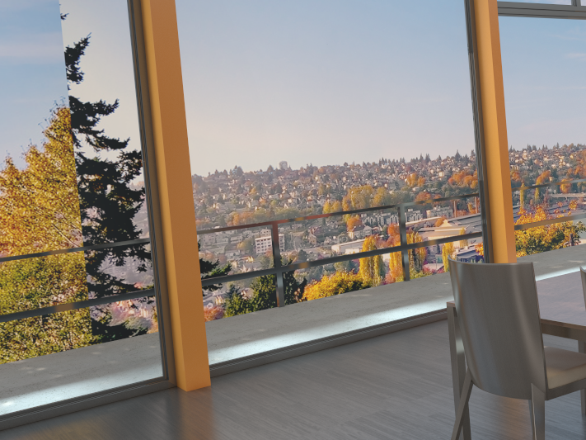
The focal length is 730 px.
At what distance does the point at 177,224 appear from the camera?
4823mm

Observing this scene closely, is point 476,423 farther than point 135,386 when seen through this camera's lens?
No

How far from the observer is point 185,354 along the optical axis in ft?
16.0

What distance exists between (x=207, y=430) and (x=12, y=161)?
2.00m

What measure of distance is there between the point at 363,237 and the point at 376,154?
68 cm

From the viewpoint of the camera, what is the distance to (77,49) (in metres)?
4.64

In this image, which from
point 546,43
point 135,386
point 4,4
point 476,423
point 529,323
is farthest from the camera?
point 546,43

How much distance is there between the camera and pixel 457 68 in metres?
6.36

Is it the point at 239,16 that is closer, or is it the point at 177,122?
the point at 177,122

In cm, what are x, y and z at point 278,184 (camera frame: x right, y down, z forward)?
(-11, -26, 544)

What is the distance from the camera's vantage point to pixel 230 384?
4.96m

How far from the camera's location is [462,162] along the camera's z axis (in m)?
6.41

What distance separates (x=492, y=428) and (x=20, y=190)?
3055 millimetres

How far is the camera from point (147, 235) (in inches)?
194

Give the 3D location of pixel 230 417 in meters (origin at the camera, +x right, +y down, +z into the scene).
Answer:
(-0.37, 1.15, 4.32)

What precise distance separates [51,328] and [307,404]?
1.67 m

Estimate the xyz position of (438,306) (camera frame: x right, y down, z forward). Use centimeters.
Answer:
(124, 74, 629)

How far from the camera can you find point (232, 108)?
5.23 m

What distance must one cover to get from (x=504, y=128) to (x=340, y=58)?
170cm

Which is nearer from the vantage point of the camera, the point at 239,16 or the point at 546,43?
the point at 239,16

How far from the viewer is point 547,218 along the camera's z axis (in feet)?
23.0

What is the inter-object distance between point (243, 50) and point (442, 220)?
230 cm

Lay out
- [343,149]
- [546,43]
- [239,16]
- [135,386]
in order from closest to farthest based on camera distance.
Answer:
[135,386]
[239,16]
[343,149]
[546,43]
